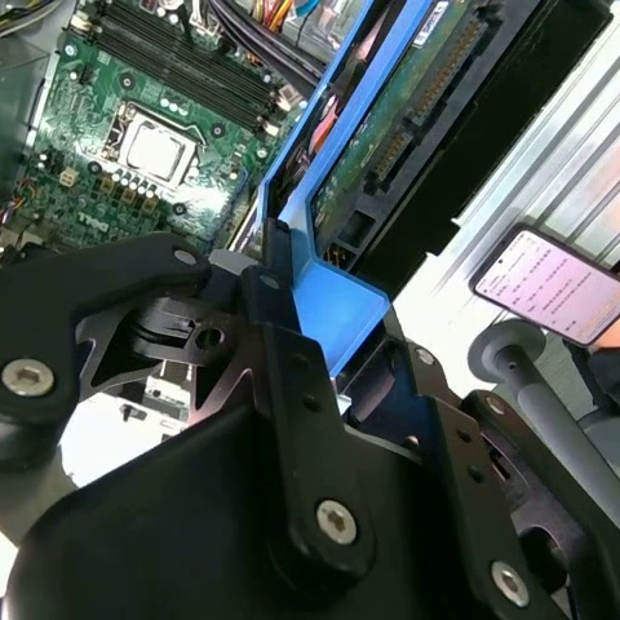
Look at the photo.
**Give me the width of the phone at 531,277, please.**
Maybe 3.1 in.

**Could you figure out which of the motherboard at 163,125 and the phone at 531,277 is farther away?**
I think the phone.

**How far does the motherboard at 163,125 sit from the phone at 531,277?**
~14.1 in

